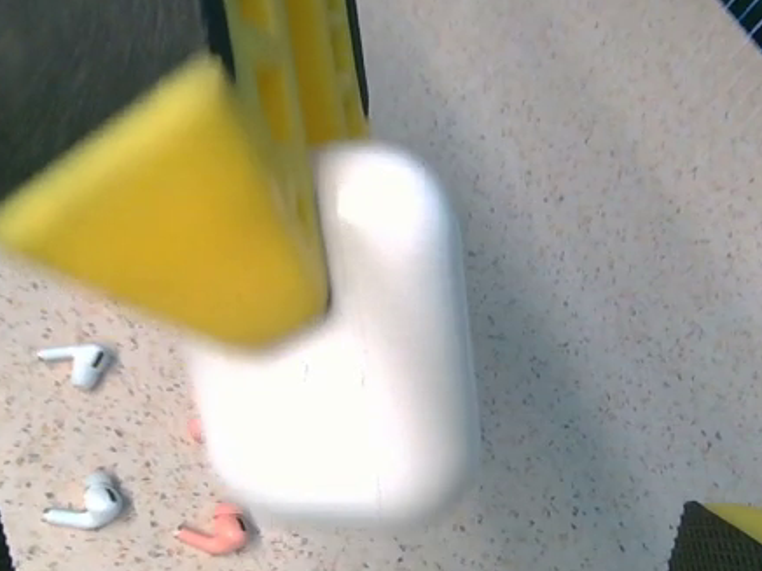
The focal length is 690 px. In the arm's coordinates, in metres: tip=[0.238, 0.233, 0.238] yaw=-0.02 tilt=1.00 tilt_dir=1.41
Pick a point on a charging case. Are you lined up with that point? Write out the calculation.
Charging case: at (345, 367)
Spot straight below the gripper: (329, 548)
Offset right in the picture ≈ -0.001 m
Offset up in the picture ≈ 0.020 m
Picture right, in the arm's axes = (cos(yaw), sin(yaw)) = (cos(-0.02), sin(-0.02)) = (1.000, -0.020)
Picture up, in the arm's axes = (-sin(yaw), cos(yaw)) = (0.020, 1.000)
Move = offset right · picture right + offset up · picture up = -0.001 · (1.000, -0.020) + 0.020 · (0.020, 1.000) = (-0.001, 0.020) m
Target = tip + move = (0.238, 0.233) + (-0.001, 0.020) = (0.237, 0.253) m
Distance to move = √((-0.001)² + 0.020²) = 0.02002 m
Lined up (within 0.02 m)? 0.02002 ≥ 0.02, so no
